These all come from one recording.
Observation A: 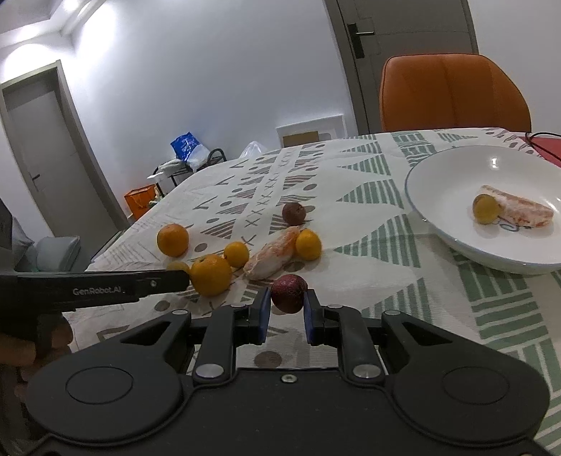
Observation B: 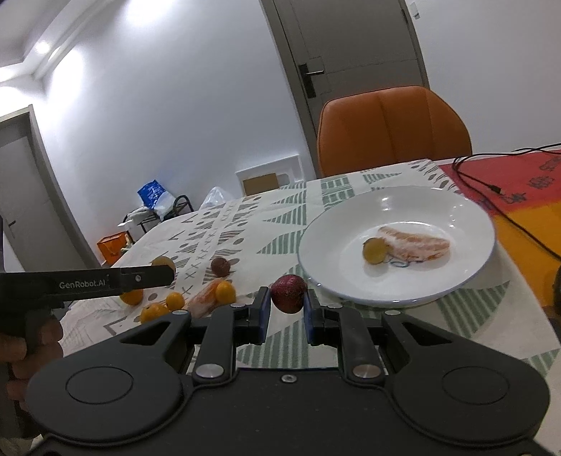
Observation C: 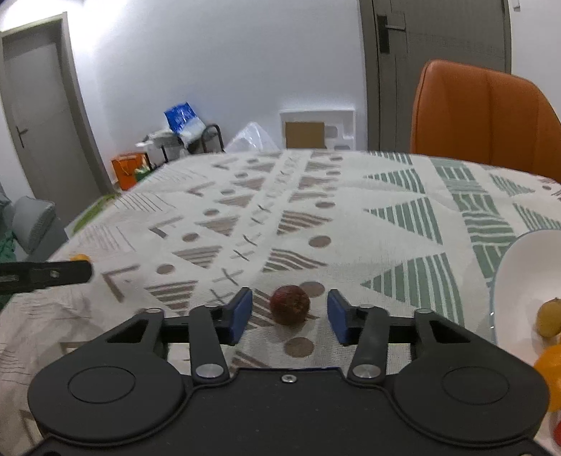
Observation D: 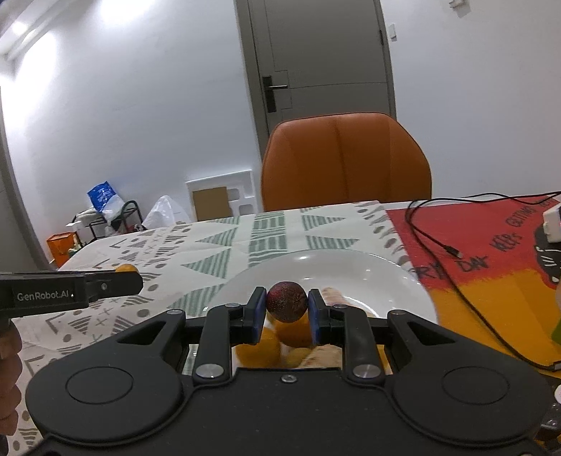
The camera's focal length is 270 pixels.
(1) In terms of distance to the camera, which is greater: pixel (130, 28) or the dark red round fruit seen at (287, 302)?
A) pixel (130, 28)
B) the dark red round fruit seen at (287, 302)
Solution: A
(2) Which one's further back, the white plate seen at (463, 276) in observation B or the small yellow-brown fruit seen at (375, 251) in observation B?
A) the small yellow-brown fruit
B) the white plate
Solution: A
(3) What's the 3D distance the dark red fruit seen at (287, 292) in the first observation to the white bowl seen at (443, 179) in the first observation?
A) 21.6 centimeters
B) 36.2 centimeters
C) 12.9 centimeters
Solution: A
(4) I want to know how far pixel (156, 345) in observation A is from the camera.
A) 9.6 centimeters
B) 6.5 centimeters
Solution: B
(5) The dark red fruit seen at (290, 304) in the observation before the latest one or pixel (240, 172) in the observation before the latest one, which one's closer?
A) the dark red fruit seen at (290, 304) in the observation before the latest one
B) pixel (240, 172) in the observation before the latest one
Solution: A
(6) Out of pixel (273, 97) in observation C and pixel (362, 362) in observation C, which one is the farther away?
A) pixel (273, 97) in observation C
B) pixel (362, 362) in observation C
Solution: A
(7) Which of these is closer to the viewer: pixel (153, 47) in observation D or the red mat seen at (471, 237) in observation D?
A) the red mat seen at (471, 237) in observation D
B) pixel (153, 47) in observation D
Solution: A
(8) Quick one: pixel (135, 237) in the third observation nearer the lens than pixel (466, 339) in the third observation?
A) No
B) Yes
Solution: A
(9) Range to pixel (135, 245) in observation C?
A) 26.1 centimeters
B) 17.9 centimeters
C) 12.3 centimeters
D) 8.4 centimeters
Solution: A
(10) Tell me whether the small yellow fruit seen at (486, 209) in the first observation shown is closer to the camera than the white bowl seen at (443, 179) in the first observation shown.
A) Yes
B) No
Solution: A
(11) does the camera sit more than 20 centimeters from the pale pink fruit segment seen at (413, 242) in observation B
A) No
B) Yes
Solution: B
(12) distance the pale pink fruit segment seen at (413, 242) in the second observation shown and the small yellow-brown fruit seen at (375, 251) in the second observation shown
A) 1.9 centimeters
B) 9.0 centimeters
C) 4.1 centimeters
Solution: C
